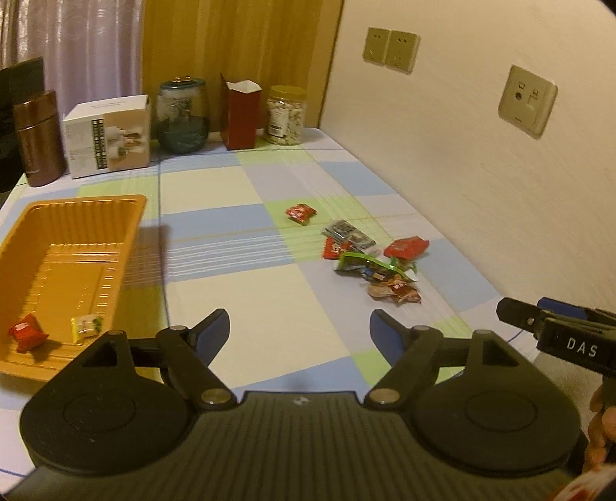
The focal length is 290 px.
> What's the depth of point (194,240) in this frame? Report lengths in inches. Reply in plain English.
The picture puts point (194,240) at a depth of 15.4 inches.
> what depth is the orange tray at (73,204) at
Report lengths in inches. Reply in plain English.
The estimated depth of the orange tray at (73,204) from the camera is 12.3 inches.
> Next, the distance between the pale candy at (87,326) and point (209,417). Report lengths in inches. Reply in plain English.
As the crow flies, the pale candy at (87,326) to point (209,417) is 11.2 inches.
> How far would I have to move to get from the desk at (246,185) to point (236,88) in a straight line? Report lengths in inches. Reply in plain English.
Measured in 3D, the distance from the desk at (246,185) to point (236,88) is 9.7 inches.
